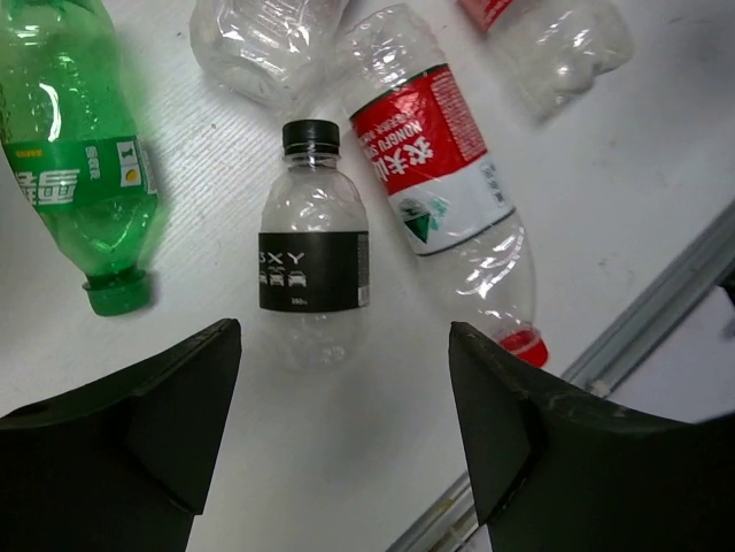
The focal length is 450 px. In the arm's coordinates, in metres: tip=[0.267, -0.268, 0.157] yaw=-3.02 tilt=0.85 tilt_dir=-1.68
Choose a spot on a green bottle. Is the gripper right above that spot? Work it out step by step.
Green bottle: at (70, 143)
Going straight down, the gripper lands at: (308, 301)
Error right in the picture ≈ -0.108 m
Error up in the picture ≈ 0.075 m
Picture right, in the arm's axes = (cos(yaw), sin(yaw)) = (cos(-3.02), sin(-3.02)) = (-0.993, -0.121)
Picture up, in the arm's axes = (-sin(yaw), cos(yaw)) = (0.121, -0.993)
Move = error right * picture right + error up * picture up = -0.108 * (-0.993, -0.121) + 0.075 * (0.121, -0.993) = (0.116, -0.061) m
New position = tip + move = (0.267, -0.268) + (0.116, -0.061) = (0.383, -0.329) m
Length of the move = sqrt(0.116^2 + (-0.061)^2) = 0.131 m
Lined up (within 0.02 m)? 0.131 >= 0.02, so no
